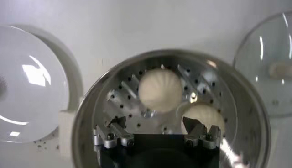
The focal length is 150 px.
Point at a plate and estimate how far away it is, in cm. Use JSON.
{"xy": [27, 100], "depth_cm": 42.4}
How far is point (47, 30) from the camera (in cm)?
39.0
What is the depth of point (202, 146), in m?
0.150
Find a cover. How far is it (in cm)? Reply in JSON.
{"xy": [268, 68], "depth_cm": 40.5}
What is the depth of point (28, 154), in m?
0.463
